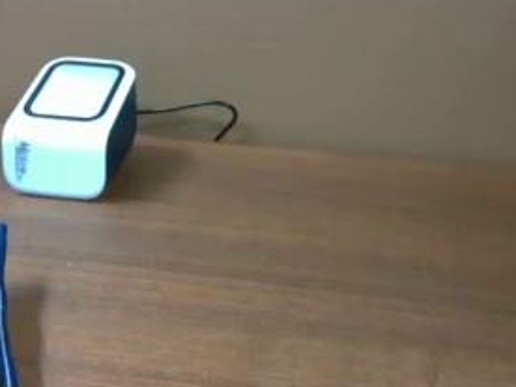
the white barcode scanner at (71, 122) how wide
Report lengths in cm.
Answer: Approx. 10.6 cm.
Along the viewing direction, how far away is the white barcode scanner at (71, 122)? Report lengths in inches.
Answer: Approx. 19.7 in.
